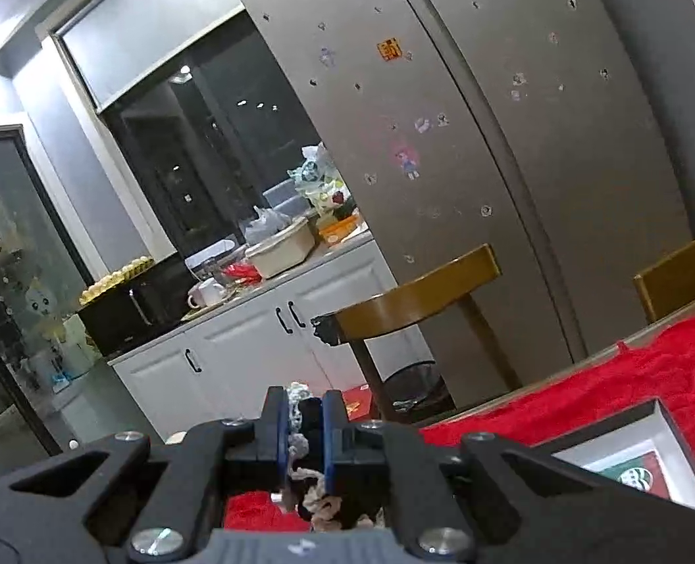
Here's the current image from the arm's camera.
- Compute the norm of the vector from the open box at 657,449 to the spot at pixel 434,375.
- Best guess: 1.38 m.
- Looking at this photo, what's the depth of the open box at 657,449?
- Approximately 0.32 m.
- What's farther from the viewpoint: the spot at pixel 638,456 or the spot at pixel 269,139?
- That's the spot at pixel 269,139.
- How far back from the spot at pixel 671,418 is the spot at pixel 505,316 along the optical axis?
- 1.08 m, approximately.
